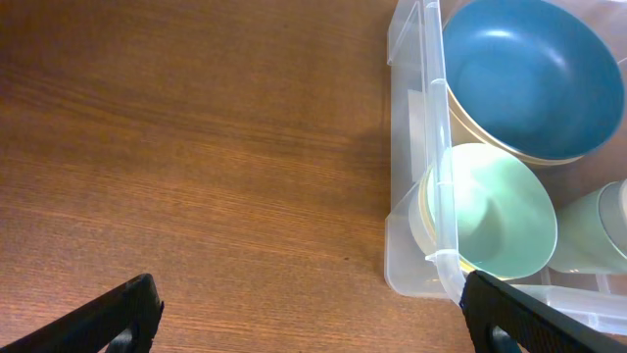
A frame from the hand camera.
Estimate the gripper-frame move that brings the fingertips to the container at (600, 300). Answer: right by 0.187 metres, down by 0.090 metres and forward by 0.079 metres
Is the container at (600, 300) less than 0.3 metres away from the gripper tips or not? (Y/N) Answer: Y
